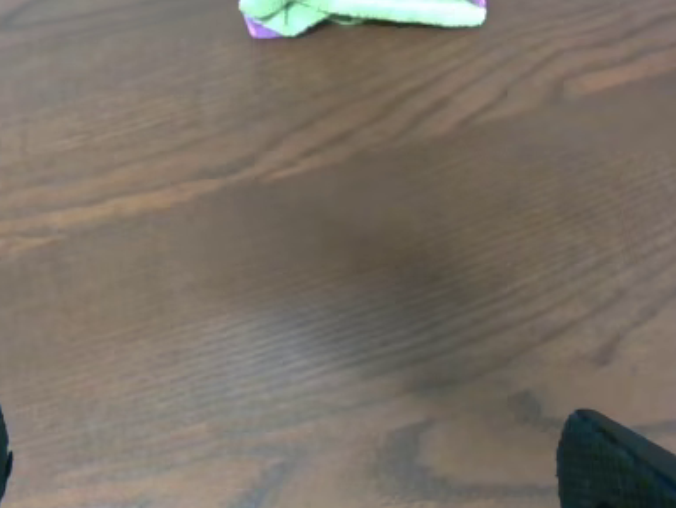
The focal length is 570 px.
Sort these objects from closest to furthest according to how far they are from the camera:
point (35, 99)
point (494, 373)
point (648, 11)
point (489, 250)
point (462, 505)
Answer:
point (462, 505) → point (494, 373) → point (489, 250) → point (35, 99) → point (648, 11)

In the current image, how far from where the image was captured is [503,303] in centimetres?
34.8

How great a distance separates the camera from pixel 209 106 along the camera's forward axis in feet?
1.38

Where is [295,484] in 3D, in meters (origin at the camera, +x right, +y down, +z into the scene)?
(-0.023, 0.120, 0.300)

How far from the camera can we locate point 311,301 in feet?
1.14

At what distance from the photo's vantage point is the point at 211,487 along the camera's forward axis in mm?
298

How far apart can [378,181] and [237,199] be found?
95mm

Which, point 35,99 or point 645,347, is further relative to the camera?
point 35,99

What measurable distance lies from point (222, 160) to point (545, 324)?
9.19 inches

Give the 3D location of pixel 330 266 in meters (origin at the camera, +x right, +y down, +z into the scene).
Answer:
(-0.005, 0.008, 0.359)

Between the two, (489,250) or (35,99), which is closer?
(489,250)

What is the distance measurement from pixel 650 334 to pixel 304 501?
21.3 cm

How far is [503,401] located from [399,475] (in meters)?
0.07

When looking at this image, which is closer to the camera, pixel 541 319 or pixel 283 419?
pixel 283 419

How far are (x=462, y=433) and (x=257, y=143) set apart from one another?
9.16 inches

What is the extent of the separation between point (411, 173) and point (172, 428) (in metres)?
0.22

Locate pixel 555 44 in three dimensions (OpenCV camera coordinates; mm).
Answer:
(163, -158, 445)

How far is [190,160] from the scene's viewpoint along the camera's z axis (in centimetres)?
39.7

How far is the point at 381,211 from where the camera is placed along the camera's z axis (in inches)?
14.82

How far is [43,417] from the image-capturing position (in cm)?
31.4

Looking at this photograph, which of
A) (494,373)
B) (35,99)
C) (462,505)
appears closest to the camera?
(462,505)

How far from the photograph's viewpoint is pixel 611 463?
0.09 metres

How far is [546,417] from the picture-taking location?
0.32m
